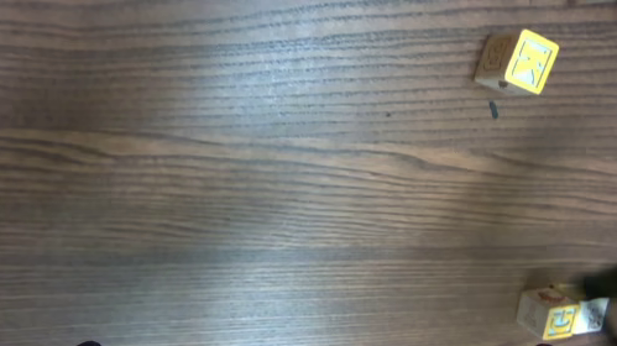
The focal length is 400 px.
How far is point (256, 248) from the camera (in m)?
0.263
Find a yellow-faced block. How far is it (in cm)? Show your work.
Position in the image: (519, 54)
Endpoints: (485, 50), (549, 73)
Span in pixels = √((549 - 485)² + (73 - 50)²) = 68 px
Real span ≈ 4.0 cm
Distance from the camera = focal length · real span / span in pixels = 400 · 4.0 / 68 = 23.5 cm
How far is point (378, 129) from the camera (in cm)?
25.8
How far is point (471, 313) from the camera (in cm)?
32.8
